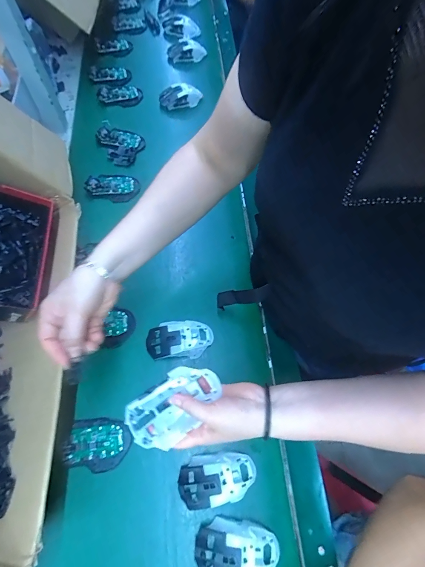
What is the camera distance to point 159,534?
0.437 m

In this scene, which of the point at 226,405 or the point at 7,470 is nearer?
the point at 226,405

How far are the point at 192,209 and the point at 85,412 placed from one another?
1.206 feet

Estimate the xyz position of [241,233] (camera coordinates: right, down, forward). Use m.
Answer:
(0.063, -0.108, 0.644)

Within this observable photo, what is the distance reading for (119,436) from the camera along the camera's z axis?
469 mm

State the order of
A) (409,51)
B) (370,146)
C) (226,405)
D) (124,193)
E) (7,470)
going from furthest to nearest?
(124,193), (7,470), (226,405), (370,146), (409,51)

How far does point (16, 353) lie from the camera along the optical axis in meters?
0.564

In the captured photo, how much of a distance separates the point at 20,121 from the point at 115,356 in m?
0.460

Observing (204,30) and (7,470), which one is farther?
(204,30)

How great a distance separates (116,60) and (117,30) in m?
0.127

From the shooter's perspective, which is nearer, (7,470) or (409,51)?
(409,51)

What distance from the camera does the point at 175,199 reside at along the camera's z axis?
37.6cm

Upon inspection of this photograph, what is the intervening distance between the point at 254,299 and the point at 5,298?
37.3 centimetres

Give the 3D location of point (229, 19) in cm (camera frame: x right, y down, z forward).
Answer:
(5.7, -87.4, 98.0)

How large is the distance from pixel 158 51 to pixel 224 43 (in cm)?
21.7

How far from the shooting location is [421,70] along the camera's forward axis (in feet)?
0.527

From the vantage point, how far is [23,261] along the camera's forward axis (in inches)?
18.04

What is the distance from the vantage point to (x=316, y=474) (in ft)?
1.553

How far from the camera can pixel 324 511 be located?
44.9 centimetres

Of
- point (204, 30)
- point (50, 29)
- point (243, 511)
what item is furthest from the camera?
point (204, 30)

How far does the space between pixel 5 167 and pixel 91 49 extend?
2.109 ft

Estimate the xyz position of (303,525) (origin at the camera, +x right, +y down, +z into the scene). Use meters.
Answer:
(0.136, 0.361, 0.443)

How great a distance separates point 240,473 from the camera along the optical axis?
17.60 inches
